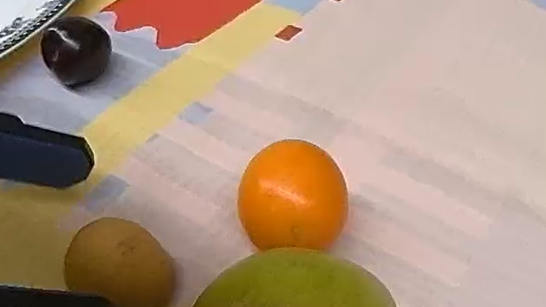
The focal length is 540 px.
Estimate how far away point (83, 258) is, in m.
0.129
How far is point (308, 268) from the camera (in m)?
0.107
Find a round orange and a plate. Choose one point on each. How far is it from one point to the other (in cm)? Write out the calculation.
Round orange: pixel (294, 197), depth ≈ 14.4 cm
Plate: pixel (4, 5), depth ≈ 23.1 cm
Offset across the image ≈ 18.8 cm
Depth offset = 23.1 - 14.4 = 8.7 cm
Straight-line distance = √(offset across the image² + depth offset²) = √(18.8² + 8.7²) = 20.7 cm
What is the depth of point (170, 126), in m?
0.192
